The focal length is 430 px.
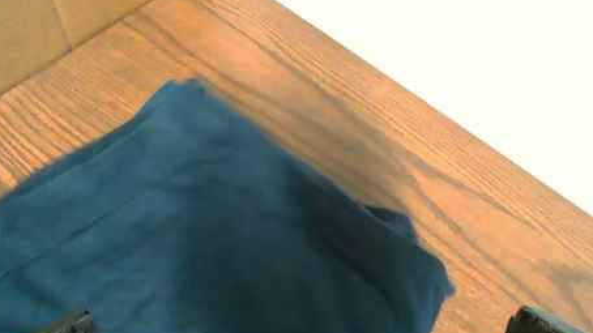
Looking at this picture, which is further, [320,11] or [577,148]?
[320,11]

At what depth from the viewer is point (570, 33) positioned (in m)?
0.361

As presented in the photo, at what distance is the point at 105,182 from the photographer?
13.36 inches

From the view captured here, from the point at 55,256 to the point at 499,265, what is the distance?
0.393 meters

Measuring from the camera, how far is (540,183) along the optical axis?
18.55 inches

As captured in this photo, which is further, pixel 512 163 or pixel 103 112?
pixel 512 163

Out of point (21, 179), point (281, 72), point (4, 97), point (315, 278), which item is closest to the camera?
point (315, 278)

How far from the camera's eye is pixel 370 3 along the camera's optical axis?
46.1cm

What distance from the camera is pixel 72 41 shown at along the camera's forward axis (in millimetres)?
430

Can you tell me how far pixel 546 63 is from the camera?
388 millimetres

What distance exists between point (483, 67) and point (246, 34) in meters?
0.261

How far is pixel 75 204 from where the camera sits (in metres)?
0.338

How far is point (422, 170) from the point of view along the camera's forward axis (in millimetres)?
447

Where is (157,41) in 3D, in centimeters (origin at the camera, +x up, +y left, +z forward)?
(13.4, 14.9, 46.2)

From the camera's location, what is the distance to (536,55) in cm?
39.0

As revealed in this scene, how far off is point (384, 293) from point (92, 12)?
1.275ft

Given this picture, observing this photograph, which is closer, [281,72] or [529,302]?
[529,302]

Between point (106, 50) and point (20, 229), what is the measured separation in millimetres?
204

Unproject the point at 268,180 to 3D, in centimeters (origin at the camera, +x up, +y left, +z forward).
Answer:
(-1.0, 1.8, 27.8)

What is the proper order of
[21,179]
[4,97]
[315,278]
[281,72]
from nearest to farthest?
1. [315,278]
2. [21,179]
3. [4,97]
4. [281,72]

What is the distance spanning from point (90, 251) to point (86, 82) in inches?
7.20

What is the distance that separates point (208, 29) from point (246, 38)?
0.043 meters

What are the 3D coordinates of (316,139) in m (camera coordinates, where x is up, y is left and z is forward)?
(0.028, -0.021, 0.441)
